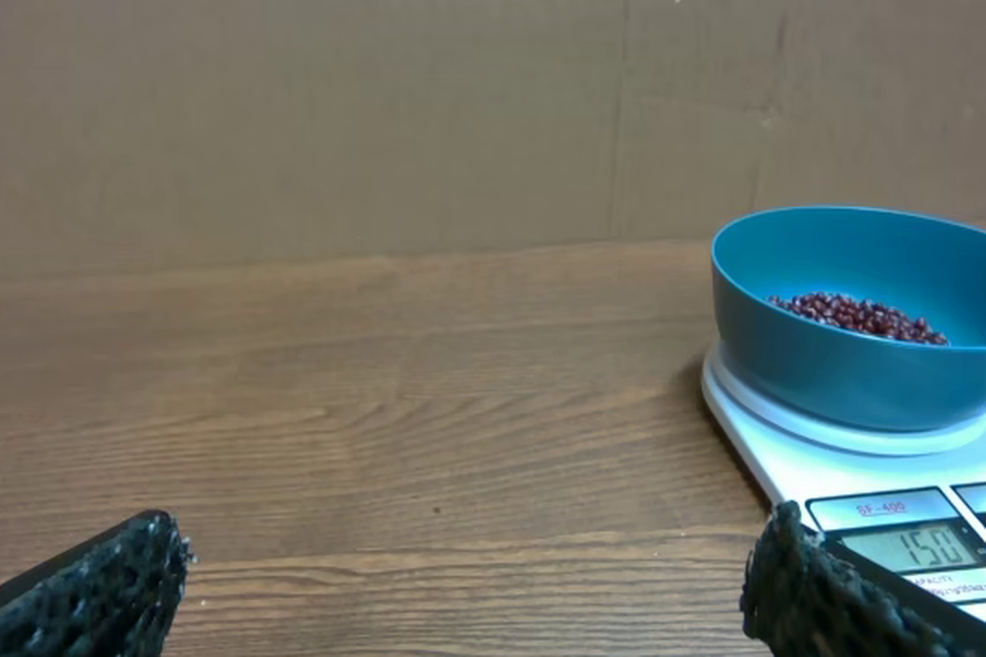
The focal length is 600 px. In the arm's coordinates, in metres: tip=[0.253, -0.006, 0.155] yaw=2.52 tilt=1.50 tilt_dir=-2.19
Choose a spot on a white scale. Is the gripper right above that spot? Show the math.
White scale: at (940, 501)
Where the gripper would land: below the picture
Offset right in the picture ≈ 0.214 m
Offset up in the picture ≈ 0.137 m
Picture right, in the arm's axes = (cos(yaw), sin(yaw)) = (cos(2.52), sin(2.52)) = (-0.813, 0.582)
Picture up, in the arm's axes = (-sin(yaw), cos(yaw)) = (-0.582, -0.813)
Move = offset right × picture right + offset up × picture up = 0.214 × (-0.813, 0.582) + 0.137 × (-0.582, -0.813) = (-0.254, 0.013) m
New position = tip + move = (0.253, -0.006) + (-0.254, 0.013) = (-0.001, 0.007) m
Distance to move = √((-0.254)² + 0.013²) = 0.254 m
Lined up (within 0.02 m)? 0.254 ≥ 0.02, so no
